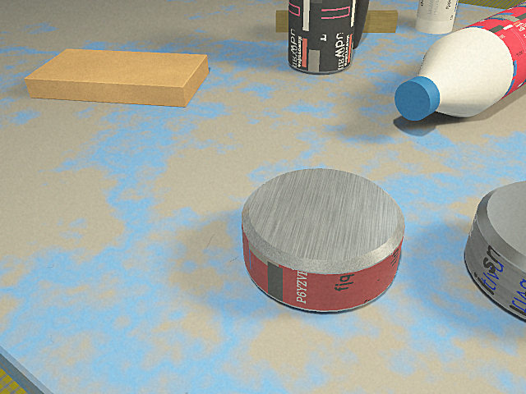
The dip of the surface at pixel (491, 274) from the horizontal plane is 90°.
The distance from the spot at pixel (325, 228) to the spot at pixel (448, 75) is 189 mm.
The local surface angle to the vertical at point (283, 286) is 0°.
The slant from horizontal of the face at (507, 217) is 0°.
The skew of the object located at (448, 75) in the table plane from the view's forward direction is 49°.
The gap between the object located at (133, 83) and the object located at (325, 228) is 177 mm.
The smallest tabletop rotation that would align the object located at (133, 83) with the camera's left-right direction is 10°.
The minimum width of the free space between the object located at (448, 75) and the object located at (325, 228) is 104 mm.
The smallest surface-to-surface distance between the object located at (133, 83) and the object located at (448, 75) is 179 mm.
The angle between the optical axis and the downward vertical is 53°.
